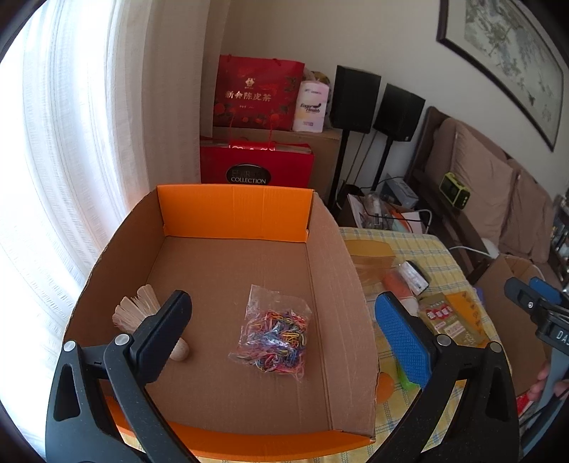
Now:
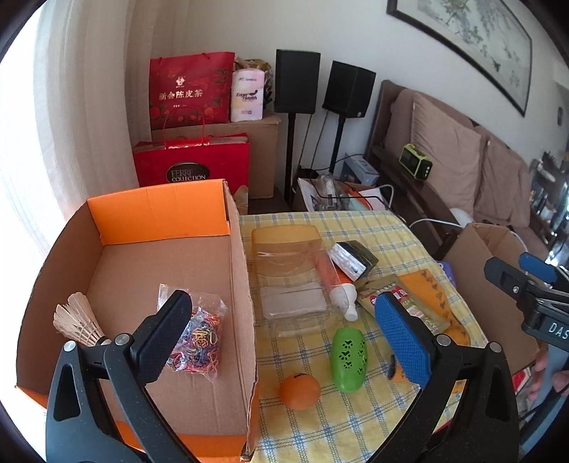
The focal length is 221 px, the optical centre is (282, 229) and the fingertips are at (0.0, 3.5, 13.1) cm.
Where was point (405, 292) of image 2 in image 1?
[451, 309]
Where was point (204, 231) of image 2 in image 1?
[281, 236]
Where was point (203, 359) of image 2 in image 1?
[294, 360]
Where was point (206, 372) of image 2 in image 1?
[295, 373]
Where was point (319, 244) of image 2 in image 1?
[391, 260]
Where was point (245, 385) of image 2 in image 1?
[330, 384]
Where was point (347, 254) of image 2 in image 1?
[414, 271]
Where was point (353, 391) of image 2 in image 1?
[415, 388]
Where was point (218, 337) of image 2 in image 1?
[306, 339]
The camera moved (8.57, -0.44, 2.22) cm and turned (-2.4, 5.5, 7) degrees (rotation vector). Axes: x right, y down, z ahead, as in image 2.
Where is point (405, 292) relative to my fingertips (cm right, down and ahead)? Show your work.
Same point in image 1: (451, 309)
Lens distortion: too large to triangulate
Depth by eye ≈ 26.8 cm
Right of the camera ≈ 17.3 cm
Down from the camera ≈ 8.9 cm
From the fingertips = (right, down, depth) − fingertips = (17.3, 8.9, 26.8) − (0.0, 3.5, 13.1) = (17.3, 5.4, 13.7) cm
Is that point where the fingertips would close? no
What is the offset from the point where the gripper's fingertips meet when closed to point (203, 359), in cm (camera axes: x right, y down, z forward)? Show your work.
Same point in image 1: (294, 360)
Lens distortion: too large to triangulate
Depth by eye ≈ 17.8 cm
Right of the camera ≈ -7.7 cm
Down from the camera ≈ 12.8 cm
From the fingertips = (right, down, depth) − fingertips = (-7.7, 12.8, 17.8) − (0.0, 3.5, 13.1) = (-7.7, 9.3, 4.7) cm
Is that point where the fingertips would close? no
